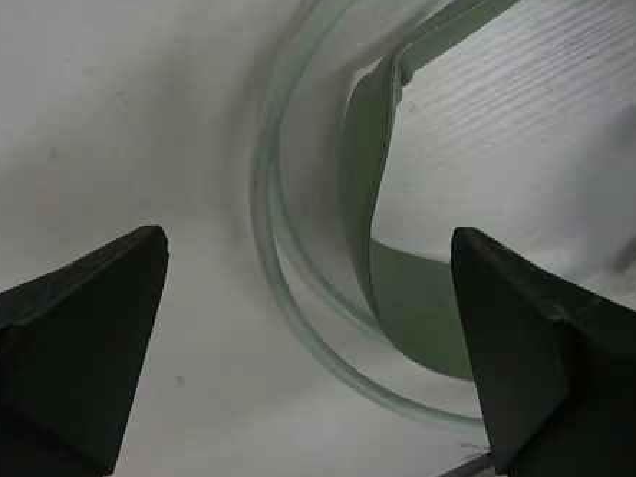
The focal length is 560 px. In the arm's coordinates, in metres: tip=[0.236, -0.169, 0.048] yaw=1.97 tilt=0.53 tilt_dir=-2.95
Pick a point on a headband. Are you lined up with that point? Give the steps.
Headband: pixel (371, 186)
Spot straight below the gripper: (305, 179)
Offset right in the picture ≈ 0.013 m
Offset up in the picture ≈ 0.016 m
Picture right, in the arm's axes = (cos(yaw), sin(yaw)) = (cos(1.97), sin(1.97)) = (-0.389, 0.921)
Picture up, in the arm's axes = (-sin(yaw), cos(yaw)) = (-0.921, -0.389)
Move = offset right * picture right + offset up * picture up = 0.013 * (-0.389, 0.921) + 0.016 * (-0.921, -0.389) = (-0.020, 0.006) m
Goal = tip + move = (0.236, -0.169) + (-0.020, 0.006) = (0.216, -0.163) m
Distance to move = sqrt((-0.020)^2 + 0.006^2) = 0.021 m
Lined up (within 0.02 m)? 0.021 >= 0.02, so no
